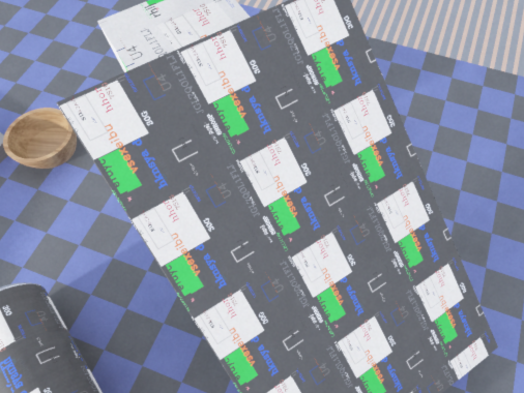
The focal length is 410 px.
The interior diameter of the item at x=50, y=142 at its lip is 0.053 meters.
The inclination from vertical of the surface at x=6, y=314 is 70 degrees.
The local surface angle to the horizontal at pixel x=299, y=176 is 36 degrees.
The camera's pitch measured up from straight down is 27 degrees.
